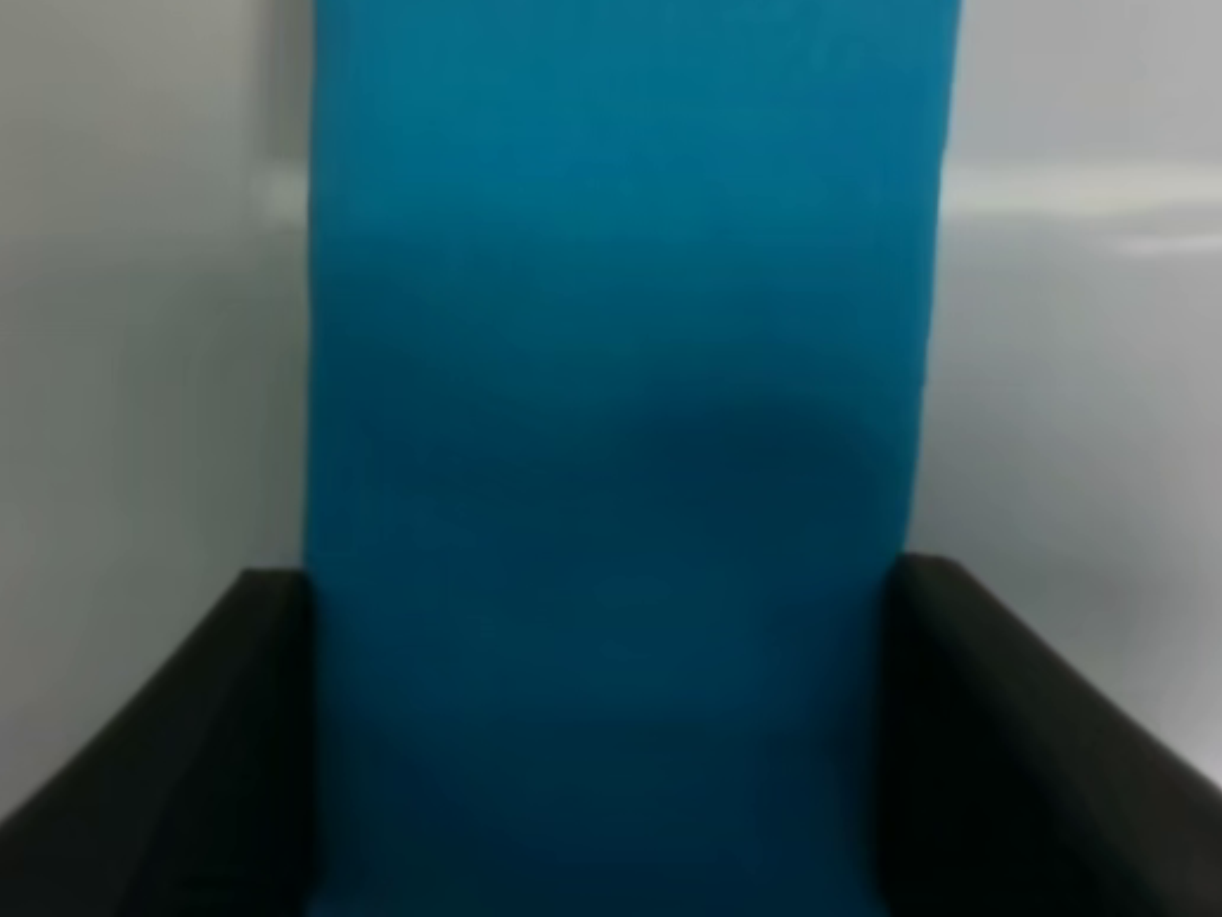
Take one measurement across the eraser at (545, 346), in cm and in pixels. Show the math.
Actual size ≈ 4.7 cm
Endpoints: (311, 344), (924, 351)
Size in pixels = √((924 - 311)² + (351 - 344)²) = 613 px
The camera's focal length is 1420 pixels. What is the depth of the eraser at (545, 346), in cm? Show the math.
Distance = focal length × actual size / size in pixels = 1420 × 4.7 / 613 = 10.9 cm
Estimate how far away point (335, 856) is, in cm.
11.4
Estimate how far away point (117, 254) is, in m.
0.125
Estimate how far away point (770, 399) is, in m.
0.109
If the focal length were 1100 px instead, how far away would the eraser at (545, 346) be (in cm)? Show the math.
Distance = focal length × actual size / size in pixels = 1100 × 4.7 / 613 = 8.4 cm
